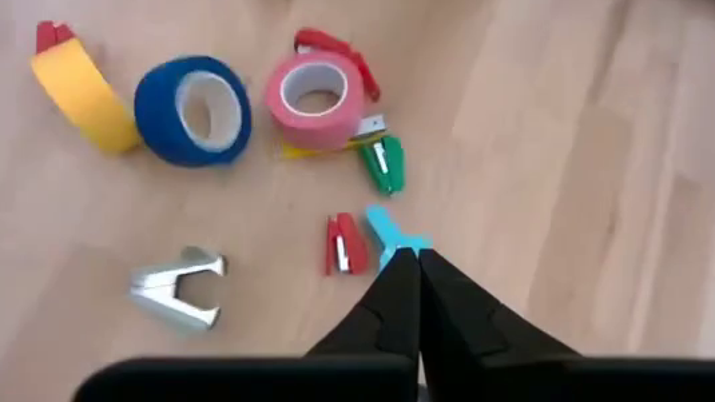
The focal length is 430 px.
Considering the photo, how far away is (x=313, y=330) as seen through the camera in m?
0.27

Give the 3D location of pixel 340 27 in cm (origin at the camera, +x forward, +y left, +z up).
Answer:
(31.5, 1.2, 12.6)

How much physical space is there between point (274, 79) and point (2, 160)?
0.539 feet

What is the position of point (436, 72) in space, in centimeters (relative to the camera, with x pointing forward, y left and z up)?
(32.1, -5.9, 9.6)

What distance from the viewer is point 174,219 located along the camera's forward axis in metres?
0.27

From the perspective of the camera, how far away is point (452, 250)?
0.972 feet

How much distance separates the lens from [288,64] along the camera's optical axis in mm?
277

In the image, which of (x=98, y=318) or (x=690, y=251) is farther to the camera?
(x=690, y=251)

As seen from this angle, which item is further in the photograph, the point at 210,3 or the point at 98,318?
the point at 210,3

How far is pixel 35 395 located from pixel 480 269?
0.27m

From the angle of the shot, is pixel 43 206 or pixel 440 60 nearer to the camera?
pixel 43 206

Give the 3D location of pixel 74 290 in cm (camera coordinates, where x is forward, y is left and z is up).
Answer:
(25.4, 16.1, -5.1)

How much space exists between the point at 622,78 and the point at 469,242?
203 millimetres

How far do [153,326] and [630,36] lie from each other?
0.43 meters

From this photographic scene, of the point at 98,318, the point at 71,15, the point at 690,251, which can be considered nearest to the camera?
the point at 98,318

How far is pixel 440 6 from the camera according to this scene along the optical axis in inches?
13.15

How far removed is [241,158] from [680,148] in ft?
1.16

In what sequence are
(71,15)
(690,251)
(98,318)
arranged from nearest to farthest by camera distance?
1. (98,318)
2. (71,15)
3. (690,251)

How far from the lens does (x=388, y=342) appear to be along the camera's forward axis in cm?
6.1

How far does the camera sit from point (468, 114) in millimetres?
319

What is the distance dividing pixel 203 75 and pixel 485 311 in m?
0.23

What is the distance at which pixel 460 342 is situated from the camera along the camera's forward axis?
0.07 meters

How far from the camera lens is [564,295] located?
0.30m
